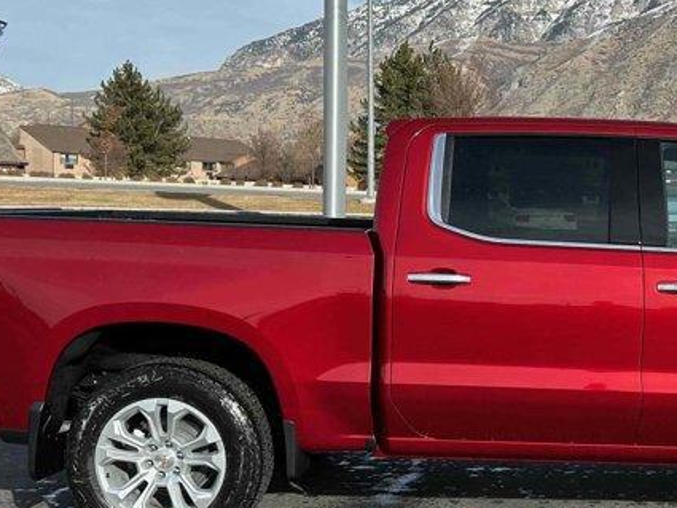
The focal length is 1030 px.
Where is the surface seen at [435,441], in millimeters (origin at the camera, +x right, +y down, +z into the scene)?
(418, 809, 4393)

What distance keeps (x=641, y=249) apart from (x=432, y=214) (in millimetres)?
884

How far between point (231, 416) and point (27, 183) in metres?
41.4

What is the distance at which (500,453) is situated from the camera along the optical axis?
4.40 meters

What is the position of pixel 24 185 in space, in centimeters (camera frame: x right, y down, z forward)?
(-1291, -281, 4270)

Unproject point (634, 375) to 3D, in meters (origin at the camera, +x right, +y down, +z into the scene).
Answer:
(1.23, 0.50, 4.22)

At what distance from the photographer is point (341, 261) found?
4.30m

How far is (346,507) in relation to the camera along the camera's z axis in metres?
5.14

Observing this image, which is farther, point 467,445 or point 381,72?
point 381,72

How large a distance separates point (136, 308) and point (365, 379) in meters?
1.02

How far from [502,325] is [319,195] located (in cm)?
4250

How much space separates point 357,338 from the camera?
4.32 meters

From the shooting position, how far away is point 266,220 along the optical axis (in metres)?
5.36

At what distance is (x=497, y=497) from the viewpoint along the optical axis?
17.2 feet

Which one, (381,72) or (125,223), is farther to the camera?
(381,72)

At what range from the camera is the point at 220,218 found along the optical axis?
4.98 m

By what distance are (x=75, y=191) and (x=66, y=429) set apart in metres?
36.6

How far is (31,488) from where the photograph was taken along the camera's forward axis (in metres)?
5.48

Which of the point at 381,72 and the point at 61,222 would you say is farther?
the point at 381,72

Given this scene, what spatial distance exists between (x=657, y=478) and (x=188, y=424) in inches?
105

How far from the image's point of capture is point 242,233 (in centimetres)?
443
